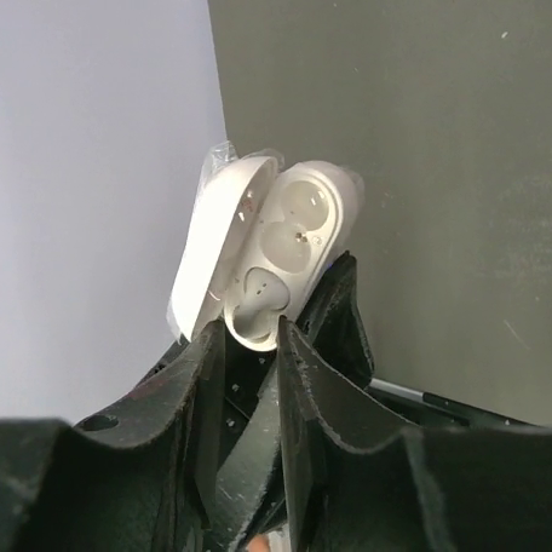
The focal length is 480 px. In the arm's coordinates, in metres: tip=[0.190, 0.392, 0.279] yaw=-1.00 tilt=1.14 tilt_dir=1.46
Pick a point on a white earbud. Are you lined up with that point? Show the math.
White earbud: at (265, 297)
Spot straight below the gripper: (269, 325)
Offset right in the image ~ 0.003 m
Offset up in the image ~ 0.011 m
Image right, in the arm's axes = (cos(yaw), sin(yaw)) = (cos(-1.00), sin(-1.00)) = (0.540, -0.841)
Image up, in the arm's axes = (-sin(yaw), cos(yaw)) = (0.841, 0.540)
Move = offset right * image right + offset up * image up = 0.003 * (0.540, -0.841) + 0.011 * (0.841, 0.540) = (0.011, 0.003) m
Target = tip + move = (0.190, 0.392) + (0.011, 0.003) = (0.201, 0.395) m
Length of the move = sqrt(0.011**2 + 0.003**2) = 0.011 m
Lined up (within 0.02 m)? 0.011 < 0.02, so yes
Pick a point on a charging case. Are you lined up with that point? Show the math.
Charging case: at (283, 224)
Spot straight below the gripper: (269, 325)
Offset right in the image ~ 0.008 m
Offset up in the image ~ 0.035 m
Image right, in the arm's axes = (cos(yaw), sin(yaw)) = (cos(-1.00), sin(-1.00)) = (0.540, -0.841)
Image up, in the arm's axes = (-sin(yaw), cos(yaw)) = (0.841, 0.540)
Move = offset right * image right + offset up * image up = 0.008 * (0.540, -0.841) + 0.035 * (0.841, 0.540) = (0.034, 0.012) m
Target = tip + move = (0.190, 0.392) + (0.034, 0.012) = (0.224, 0.404) m
Length of the move = sqrt(0.034**2 + 0.012**2) = 0.036 m
Lined up (within 0.02 m)? 0.036 >= 0.02, so no
